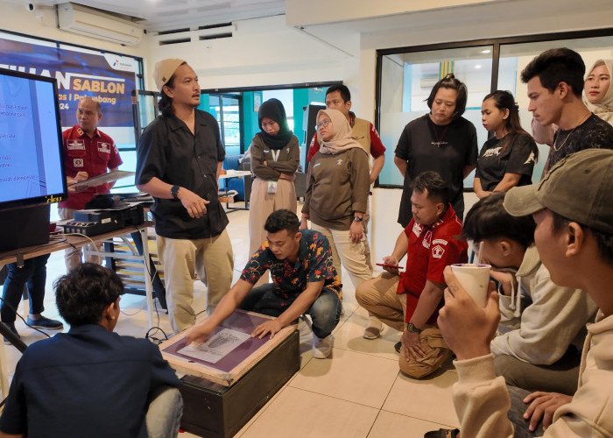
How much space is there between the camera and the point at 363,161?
281cm

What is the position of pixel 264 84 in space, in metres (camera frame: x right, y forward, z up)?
(-0.68, 6.69, 2.17)

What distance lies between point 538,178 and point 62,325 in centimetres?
402

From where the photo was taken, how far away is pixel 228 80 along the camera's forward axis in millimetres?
6895

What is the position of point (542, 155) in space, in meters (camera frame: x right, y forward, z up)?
(2.10, 3.70, 0.57)

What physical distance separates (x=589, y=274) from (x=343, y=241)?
2118 mm

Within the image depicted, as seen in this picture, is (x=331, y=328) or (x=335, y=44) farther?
(x=335, y=44)

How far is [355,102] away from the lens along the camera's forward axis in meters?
6.23

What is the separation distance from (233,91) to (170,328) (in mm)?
5030

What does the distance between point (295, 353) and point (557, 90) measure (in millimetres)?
1804

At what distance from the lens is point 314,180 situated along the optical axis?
296 centimetres

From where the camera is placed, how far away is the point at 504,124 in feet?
8.93

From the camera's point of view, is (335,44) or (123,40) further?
(123,40)

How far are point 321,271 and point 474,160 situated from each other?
1353 mm

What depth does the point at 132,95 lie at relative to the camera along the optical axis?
706cm

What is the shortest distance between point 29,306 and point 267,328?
83.2 inches

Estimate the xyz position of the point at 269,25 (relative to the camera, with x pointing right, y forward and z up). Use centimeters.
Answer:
(-57, 641, 298)

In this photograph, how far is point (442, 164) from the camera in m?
2.76

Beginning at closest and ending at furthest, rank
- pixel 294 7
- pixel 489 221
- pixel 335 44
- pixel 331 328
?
pixel 489 221
pixel 331 328
pixel 294 7
pixel 335 44

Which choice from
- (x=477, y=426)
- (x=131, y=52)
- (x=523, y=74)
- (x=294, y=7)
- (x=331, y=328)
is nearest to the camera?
(x=477, y=426)

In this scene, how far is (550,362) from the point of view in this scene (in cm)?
138

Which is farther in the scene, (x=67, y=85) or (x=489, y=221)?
(x=67, y=85)

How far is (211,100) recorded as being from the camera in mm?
9070
